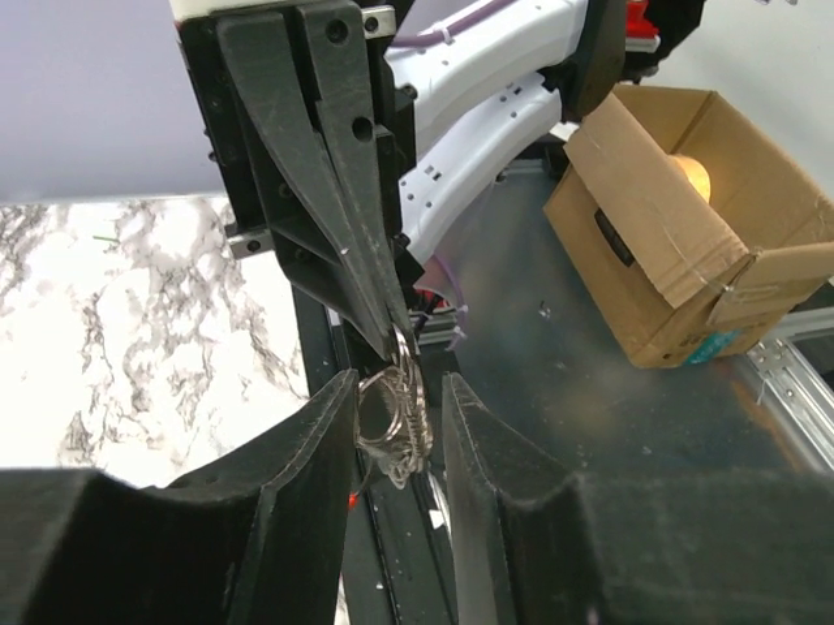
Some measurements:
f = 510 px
the cardboard box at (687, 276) from gripper fingertips: 42.8 centimetres
